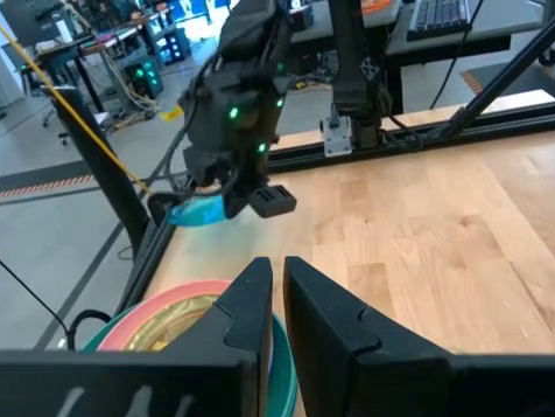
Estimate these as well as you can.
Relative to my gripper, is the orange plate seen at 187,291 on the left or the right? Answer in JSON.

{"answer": "left"}

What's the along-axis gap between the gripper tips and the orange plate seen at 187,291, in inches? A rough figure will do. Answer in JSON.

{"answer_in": 12}

